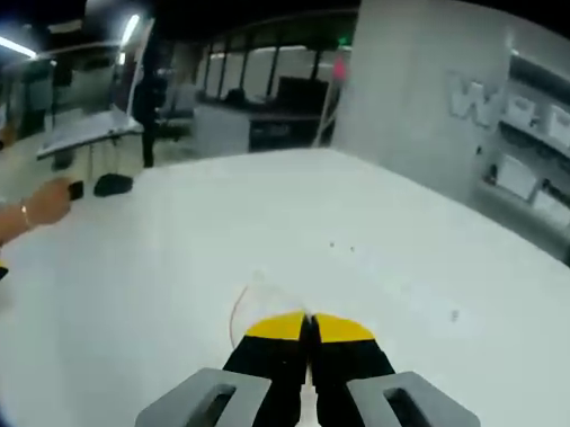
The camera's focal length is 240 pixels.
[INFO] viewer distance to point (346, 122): 261.6 cm
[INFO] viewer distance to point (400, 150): 235.9 cm
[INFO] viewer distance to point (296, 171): 69.3 cm
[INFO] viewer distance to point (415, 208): 58.0 cm
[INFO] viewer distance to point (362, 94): 239.1 cm
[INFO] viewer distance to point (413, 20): 167.9 cm
